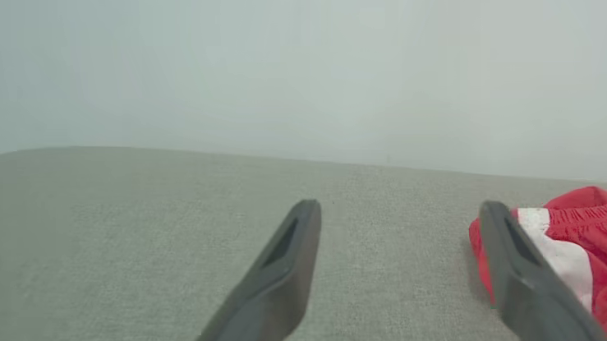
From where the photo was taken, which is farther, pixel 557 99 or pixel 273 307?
pixel 557 99

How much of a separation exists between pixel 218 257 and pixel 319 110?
35.4 cm

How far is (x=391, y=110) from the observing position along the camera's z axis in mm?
587

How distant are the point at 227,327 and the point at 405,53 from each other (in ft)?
1.78

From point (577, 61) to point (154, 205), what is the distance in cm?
59.5

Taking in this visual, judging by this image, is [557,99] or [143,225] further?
[557,99]

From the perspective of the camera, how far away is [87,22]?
0.57m

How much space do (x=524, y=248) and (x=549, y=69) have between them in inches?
23.35

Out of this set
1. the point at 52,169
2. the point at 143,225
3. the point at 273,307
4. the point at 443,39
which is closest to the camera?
the point at 273,307

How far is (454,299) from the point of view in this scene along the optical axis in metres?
0.24

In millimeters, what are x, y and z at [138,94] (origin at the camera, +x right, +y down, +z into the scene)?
(-221, -104, 600)

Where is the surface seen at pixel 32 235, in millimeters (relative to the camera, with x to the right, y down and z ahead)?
(-187, 46, 310)

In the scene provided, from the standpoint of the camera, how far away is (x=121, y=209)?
1.114ft

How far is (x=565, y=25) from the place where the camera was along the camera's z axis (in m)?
0.52

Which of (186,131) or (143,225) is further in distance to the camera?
(186,131)

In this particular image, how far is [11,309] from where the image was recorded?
0.25m

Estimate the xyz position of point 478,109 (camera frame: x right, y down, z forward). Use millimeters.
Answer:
(269, -97, 577)

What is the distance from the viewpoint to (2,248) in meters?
0.30

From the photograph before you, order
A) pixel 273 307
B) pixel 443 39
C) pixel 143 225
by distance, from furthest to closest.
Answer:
pixel 443 39, pixel 143 225, pixel 273 307

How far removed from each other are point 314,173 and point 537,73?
1.305 feet

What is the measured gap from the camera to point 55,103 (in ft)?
2.00

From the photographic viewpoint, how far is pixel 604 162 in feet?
1.96

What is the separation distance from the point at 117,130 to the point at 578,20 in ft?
2.24
